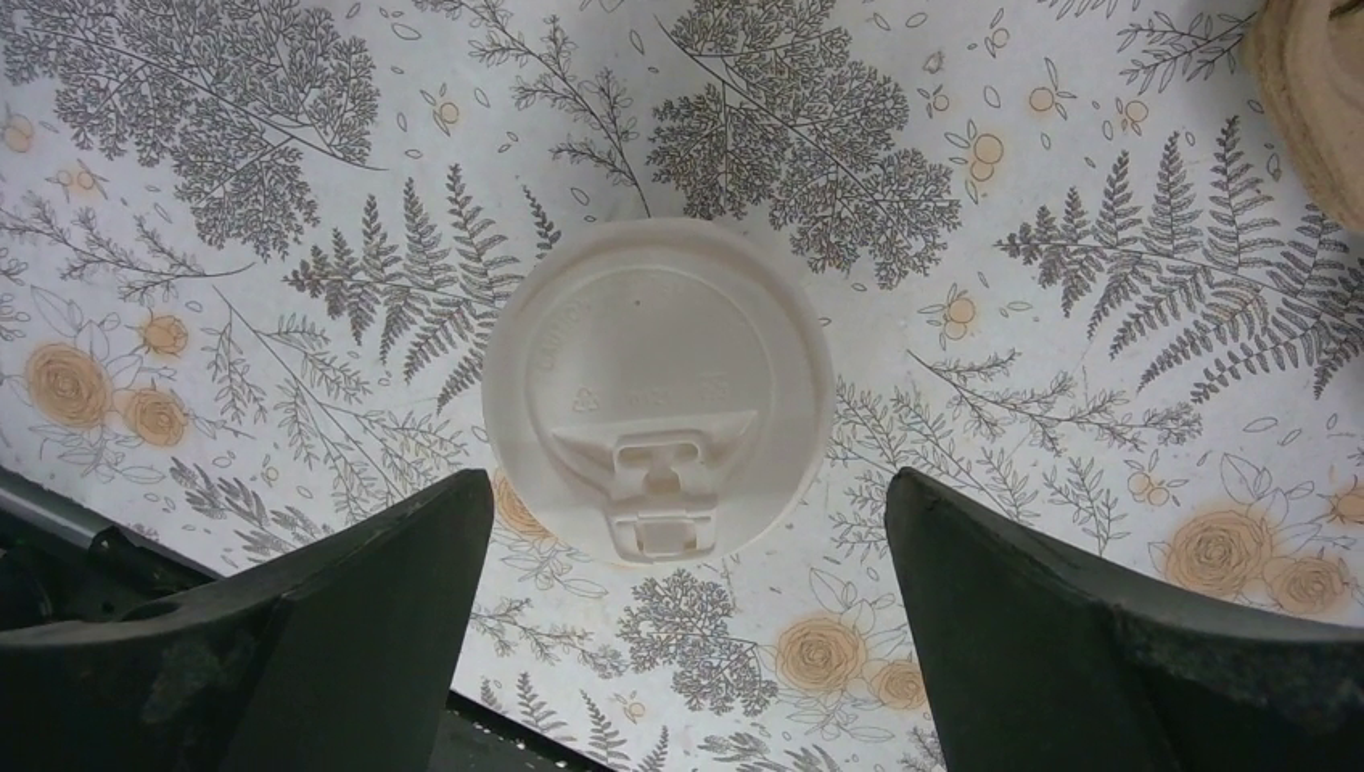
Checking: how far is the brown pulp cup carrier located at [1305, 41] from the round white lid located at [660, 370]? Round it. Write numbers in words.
Twenty centimetres
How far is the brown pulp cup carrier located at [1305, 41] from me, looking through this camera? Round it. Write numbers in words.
Nineteen centimetres
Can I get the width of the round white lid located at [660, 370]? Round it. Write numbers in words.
Eight centimetres
